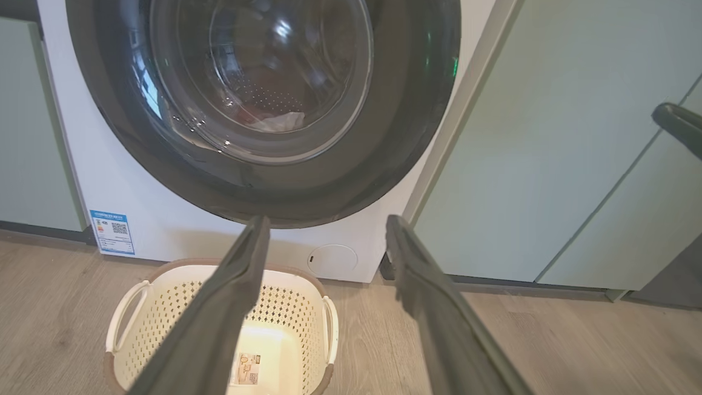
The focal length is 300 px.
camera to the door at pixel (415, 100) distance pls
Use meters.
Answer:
About 0.404 m
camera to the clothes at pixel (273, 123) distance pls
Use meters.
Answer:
About 0.487 m
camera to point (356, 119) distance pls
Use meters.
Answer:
About 0.464 m
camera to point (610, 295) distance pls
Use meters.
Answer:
About 0.984 m
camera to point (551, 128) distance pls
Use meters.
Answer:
About 0.544 m
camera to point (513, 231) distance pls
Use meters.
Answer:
About 0.697 m
